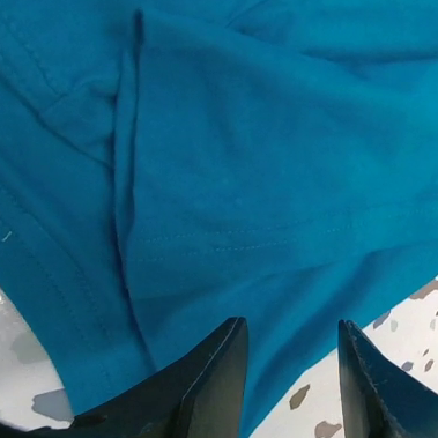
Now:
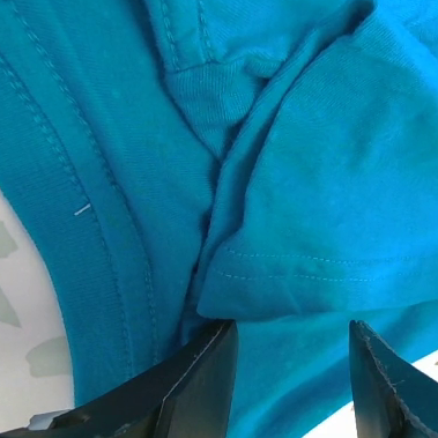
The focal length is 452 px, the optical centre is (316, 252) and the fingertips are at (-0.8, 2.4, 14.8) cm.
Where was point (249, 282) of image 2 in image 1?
[163, 261]
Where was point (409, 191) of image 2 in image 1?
[303, 155]
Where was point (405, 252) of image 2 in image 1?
[324, 210]
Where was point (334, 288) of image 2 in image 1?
[256, 254]
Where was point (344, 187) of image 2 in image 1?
[232, 167]
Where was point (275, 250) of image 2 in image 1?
[178, 231]
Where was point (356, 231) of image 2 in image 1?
[259, 201]
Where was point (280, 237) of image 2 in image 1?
[178, 220]
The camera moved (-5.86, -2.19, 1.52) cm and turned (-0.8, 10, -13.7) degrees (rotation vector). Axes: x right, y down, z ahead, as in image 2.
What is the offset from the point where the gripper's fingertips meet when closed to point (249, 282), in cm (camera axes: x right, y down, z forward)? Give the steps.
Match in image 1: (163, 261)
Lens distortion: small
Corrected for the turn = (163, 261) rotated by (0.8, -10, 13.7) degrees = (72, 206)
Shift in x = 72 - 249 = -177 px
Pixels from centre = 72 - 316 = -244 px
Depth = (focal length * move right - pixels from centre * move ahead) / shift = (452 * (-5.86) - (-244) * 1.52) / (-177) = (-2648.72 - (-370.88)) / (-177) = -2277.84 / (-177) = 12.9 cm
Right of the camera = (x - centre x) * depth / focal length = (249 - 316) * 12.9 / 452 = -1.9 cm
Down from the camera = (y - centre y) * depth / focal length = (282 - 252) * 12.9 / 452 = 0.9 cm
Offset = (right, down, depth) - fingertips = (-1.9, 0.9, 12.9) - (-0.8, 2.4, 14.8) = (-1.1, -1.5, -1.9) cm
Would closing now pinch that exact spot? no
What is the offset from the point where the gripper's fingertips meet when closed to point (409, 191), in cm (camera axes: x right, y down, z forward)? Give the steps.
Match in image 1: (303, 155)
Lens distortion: small
Corrected for the turn = (303, 155) rotated by (0.8, -10, 13.7) degrees = (248, 137)
Shift in x = 248 - 409 = -161 px
Pixels from centre = 248 - 316 = -68 px
Depth = (focal length * move right - pixels from centre * move ahead) / shift = (452 * (-5.86) - (-68) * 1.52) / (-161) = (-2648.72 - (-103.36)) / (-161) = -2545.36 / (-161) = 15.8 cm
Right of the camera = (x - centre x) * depth / focal length = (409 - 316) * 15.8 / 452 = 3.3 cm
Down from the camera = (y - centre y) * depth / focal length = (191 - 252) * 15.8 / 452 = -2.1 cm
Offset = (right, down, depth) - fingertips = (3.3, -2.1, 15.8) - (-0.8, 2.4, 14.8) = (4.1, -4.5, 1.0) cm
Would closing now pinch that exact spot? no
